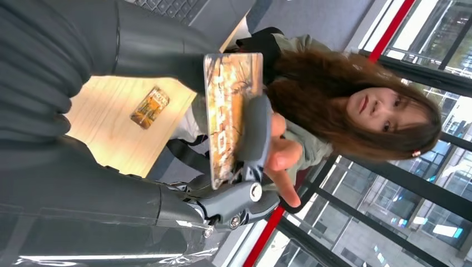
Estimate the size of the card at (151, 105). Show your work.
Real size ≈ 9.5 cm
Edges: (137, 123), (163, 92)
Apparent size = √((163 − 137)² + (123 − 92)²) = 40 px
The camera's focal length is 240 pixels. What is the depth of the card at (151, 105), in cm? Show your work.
Depth = focal length × real size ÷ apparent size = 240 × 9.5 ÷ 40 = 57.0 cm
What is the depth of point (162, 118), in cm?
59.7
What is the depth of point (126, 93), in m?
0.493
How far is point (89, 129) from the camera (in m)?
0.470
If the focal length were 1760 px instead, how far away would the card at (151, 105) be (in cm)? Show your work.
Depth = focal length × real size ÷ apparent size = 1760 × 9.5 ÷ 40 = 418.0 cm
